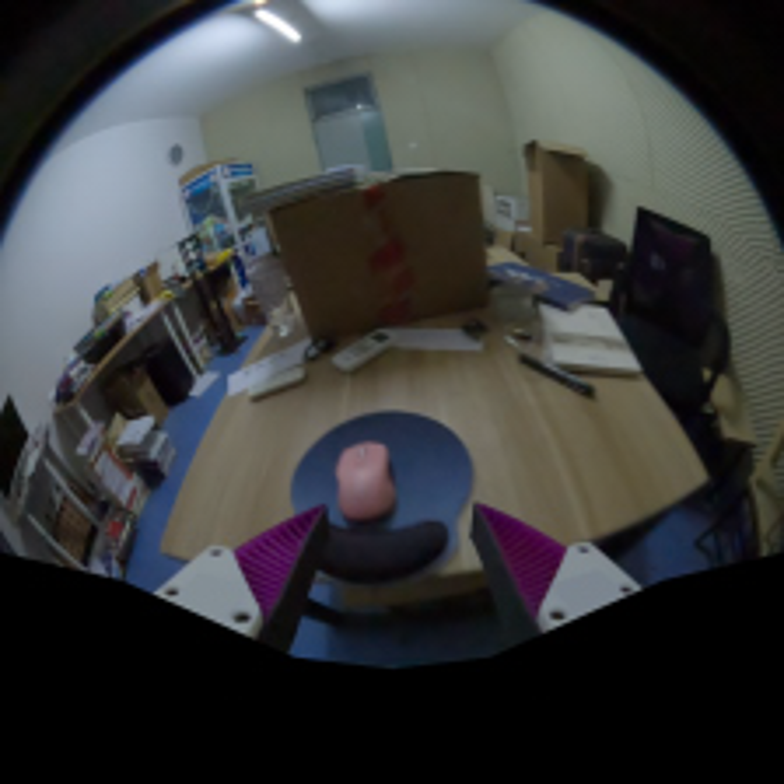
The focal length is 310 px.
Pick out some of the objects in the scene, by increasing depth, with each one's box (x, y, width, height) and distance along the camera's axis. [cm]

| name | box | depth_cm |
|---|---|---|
| pink computer mouse | [336, 441, 60, 81] | 31.7 |
| dark blue mouse pad | [290, 413, 182, 157] | 36.5 |
| open notebook | [539, 304, 101, 70] | 48.7 |
| brown cardboard box | [270, 172, 216, 168] | 55.3 |
| white remote control | [332, 329, 64, 42] | 58.2 |
| blue book | [486, 262, 109, 50] | 60.1 |
| white paper sheet | [385, 329, 98, 21] | 61.2 |
| white paper sheet | [228, 340, 84, 56] | 63.4 |
| clear plastic bottle | [245, 256, 49, 80] | 64.7 |
| brown cardboard box | [522, 140, 66, 105] | 143.4 |
| brown cardboard box | [133, 262, 31, 42] | 175.2 |
| brown cardboard box | [511, 228, 49, 45] | 212.5 |

